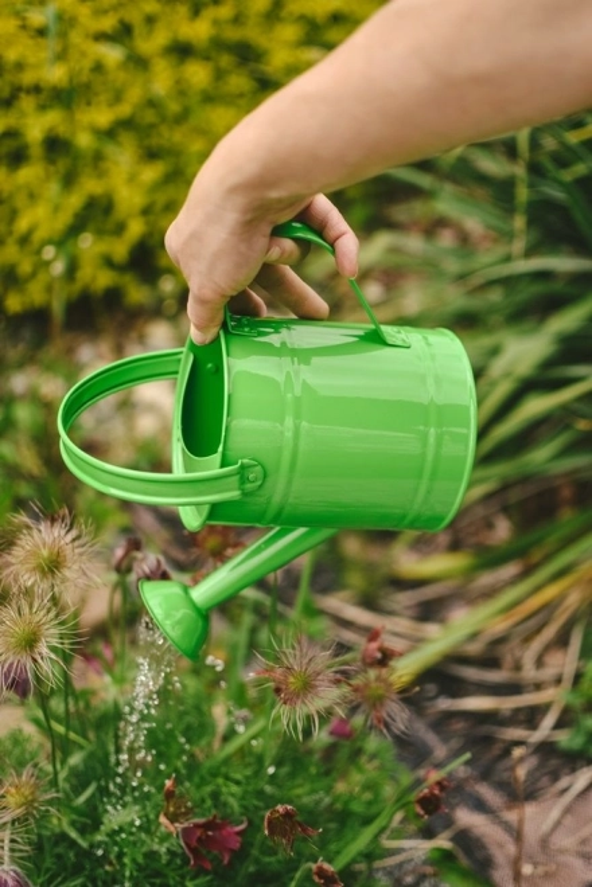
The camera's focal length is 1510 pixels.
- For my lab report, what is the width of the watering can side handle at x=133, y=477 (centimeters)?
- 9.6 centimetres
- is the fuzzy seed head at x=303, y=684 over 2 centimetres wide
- yes
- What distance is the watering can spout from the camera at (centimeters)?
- 83.8 centimetres
